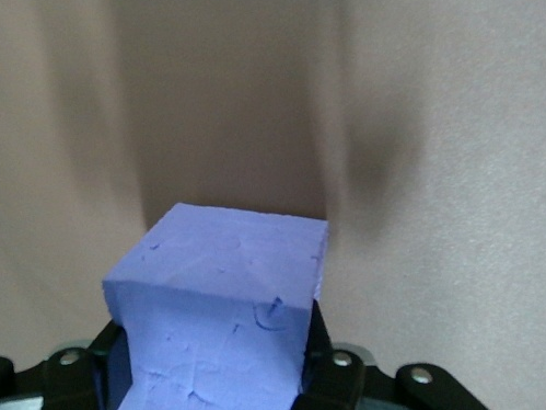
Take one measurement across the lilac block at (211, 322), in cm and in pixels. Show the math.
True size ≈ 5.9 cm
Edge pixels: (110, 310), (306, 334)
Size in pixels = √((306 − 110)² + (334 − 310)²) = 197 px
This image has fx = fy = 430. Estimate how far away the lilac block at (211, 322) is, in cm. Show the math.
Distance from the camera = focal length × true size / size in pixels = 430 × 5.9 / 197 = 12.9 cm
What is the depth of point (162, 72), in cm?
16.4
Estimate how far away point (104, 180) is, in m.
0.190
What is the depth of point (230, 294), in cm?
11.7
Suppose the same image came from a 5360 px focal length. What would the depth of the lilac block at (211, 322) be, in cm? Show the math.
Distance from the camera = focal length × true size / size in pixels = 5360 × 5.9 / 197 = 160.5 cm
